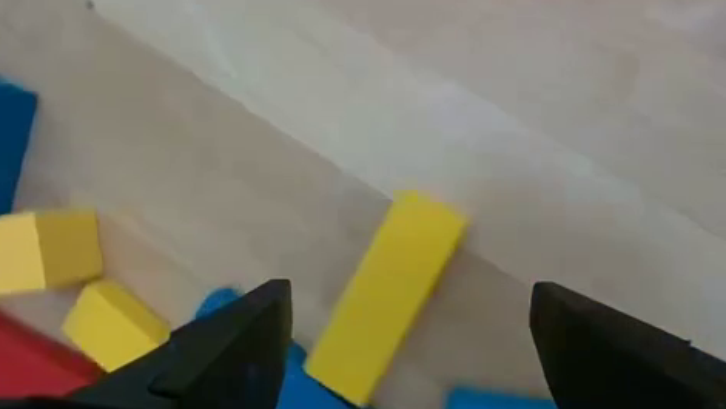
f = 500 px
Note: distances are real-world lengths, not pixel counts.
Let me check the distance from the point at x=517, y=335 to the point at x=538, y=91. 8.4 cm
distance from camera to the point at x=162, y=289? 20.8 cm
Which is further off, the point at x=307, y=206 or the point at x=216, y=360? the point at x=307, y=206
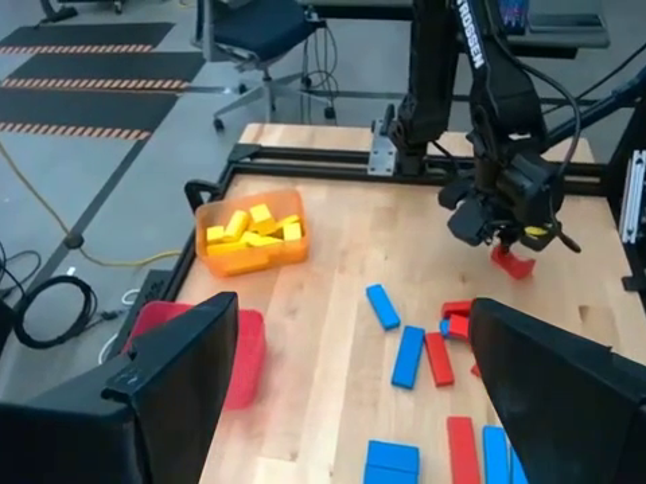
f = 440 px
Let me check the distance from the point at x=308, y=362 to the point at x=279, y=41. 178.0 cm
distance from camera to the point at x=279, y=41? 201.5 cm
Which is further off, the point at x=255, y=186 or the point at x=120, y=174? the point at x=120, y=174
